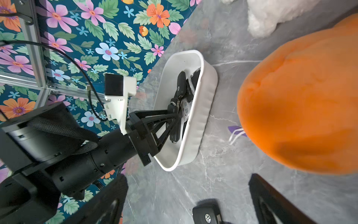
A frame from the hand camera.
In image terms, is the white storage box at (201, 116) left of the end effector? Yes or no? No.
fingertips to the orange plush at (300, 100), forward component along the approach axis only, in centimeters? Approximately 2.5 centimeters.
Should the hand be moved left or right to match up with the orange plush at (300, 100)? Right.
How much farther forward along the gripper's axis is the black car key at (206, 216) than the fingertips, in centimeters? Approximately 5.8 centimeters.
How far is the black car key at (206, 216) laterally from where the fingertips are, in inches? Right by 1.6 inches.
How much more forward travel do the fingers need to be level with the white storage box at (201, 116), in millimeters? Approximately 163 millimeters.
